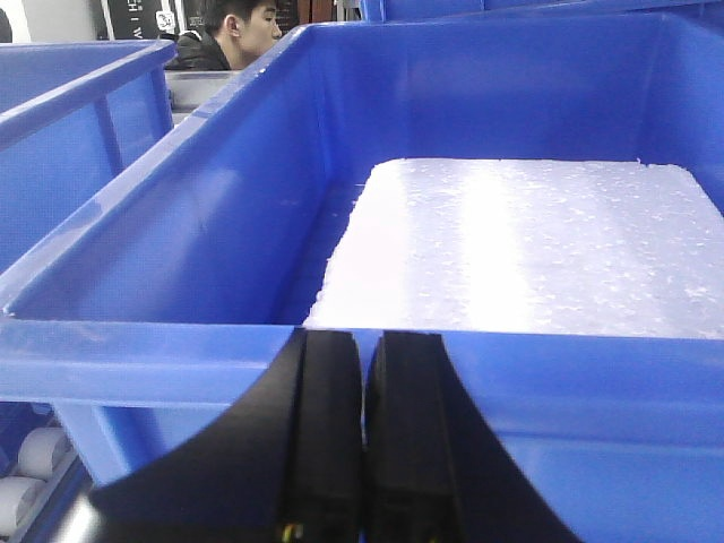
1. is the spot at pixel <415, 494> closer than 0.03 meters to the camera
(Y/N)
N
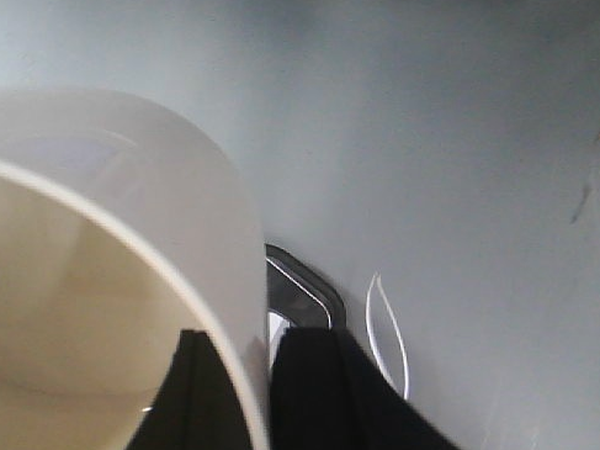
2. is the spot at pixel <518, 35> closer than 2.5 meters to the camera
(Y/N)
Y
